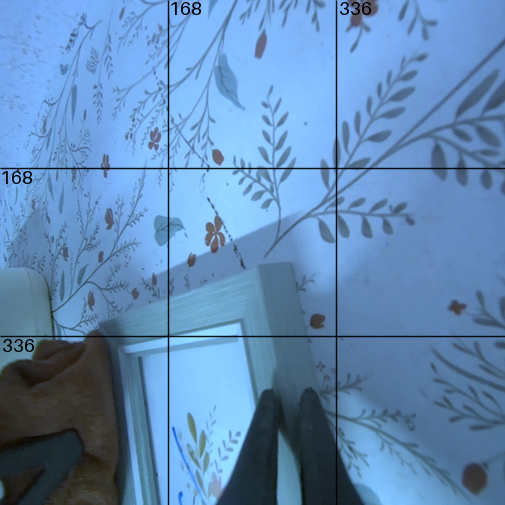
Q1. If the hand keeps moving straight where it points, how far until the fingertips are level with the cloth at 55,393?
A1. Roughly 3.2 cm ahead of the tips.

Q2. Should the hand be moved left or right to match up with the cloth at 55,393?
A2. Left, I think.

